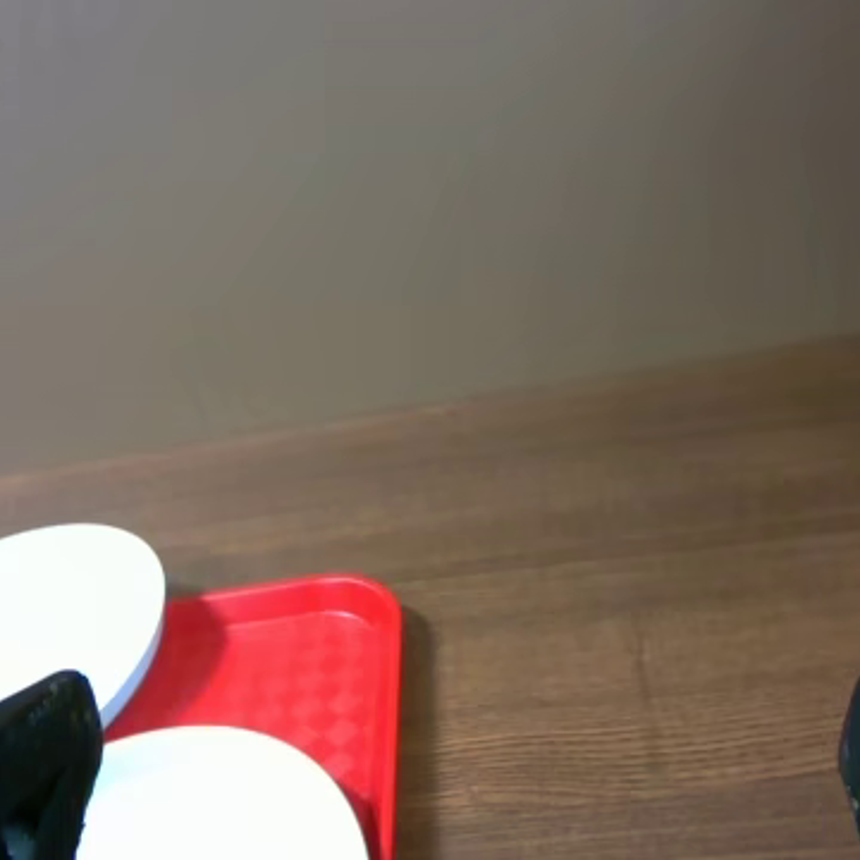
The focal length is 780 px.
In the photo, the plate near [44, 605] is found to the left of the gripper.
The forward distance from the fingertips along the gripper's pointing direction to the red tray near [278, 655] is 230 mm.
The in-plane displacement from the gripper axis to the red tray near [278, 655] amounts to 97 mm left and 192 mm down.
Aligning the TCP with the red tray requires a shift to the left.
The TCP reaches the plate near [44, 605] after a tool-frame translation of 237 mm left, 194 mm down and 271 mm forward.
